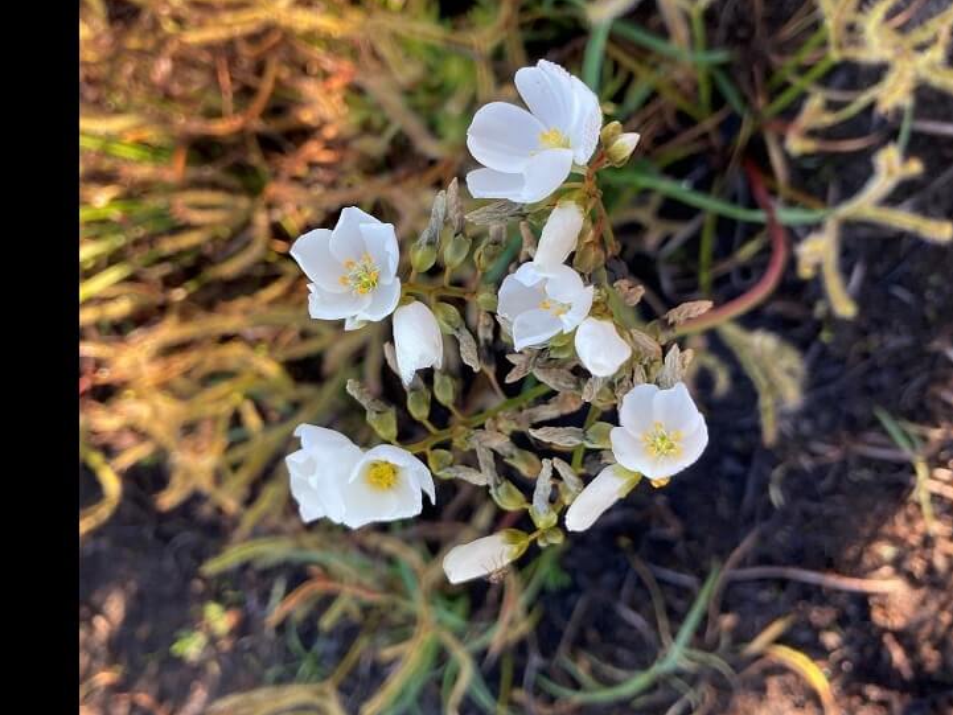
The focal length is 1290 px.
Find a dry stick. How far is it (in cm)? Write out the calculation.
Position in the image: (818, 579)
Edges: (731, 571), (906, 587)
Apparent size = √((906 - 731)² + (587 - 571)²) = 176 px
Real size ≈ 5.2 cm
Depth = focal length × real size / apparent size = 1290 × 5.2 / 176 = 38.1 cm
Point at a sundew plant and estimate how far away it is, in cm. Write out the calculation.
Position in the image: (517, 321)
Edges: (454, 579), (561, 68)
Apparent size = √((561 - 454)² + (579 - 68)²) = 522 px
Real size ≈ 9.5 cm
Depth = focal length × real size / apparent size = 1290 × 9.5 / 522 = 23.5 cm
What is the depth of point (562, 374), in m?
0.23
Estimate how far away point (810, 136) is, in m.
0.37
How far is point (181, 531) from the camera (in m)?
0.40
